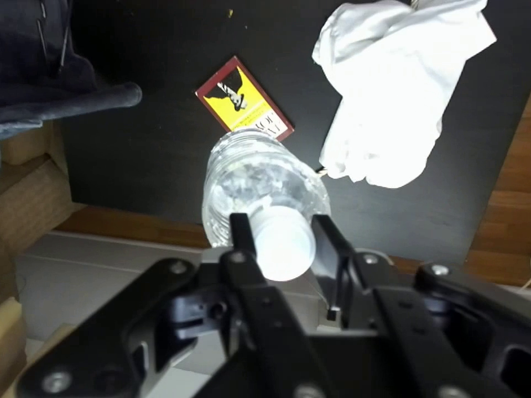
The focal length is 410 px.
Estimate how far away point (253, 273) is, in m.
0.119
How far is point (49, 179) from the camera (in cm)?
106.0
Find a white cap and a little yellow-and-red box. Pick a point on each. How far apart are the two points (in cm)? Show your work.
White cap: pixel (284, 249), depth ≈ 16.5 cm
Little yellow-and-red box: pixel (244, 96), depth ≈ 78.4 cm
Gap across the image ≈ 22.5 cm
Depth gap = 78.4 − 16.5 = 61.9 cm
Straight-line distance = √(gap across the image² + depth gap²) = √(22.5² + 61.9²) = 65.9 cm
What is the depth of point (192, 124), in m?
0.850
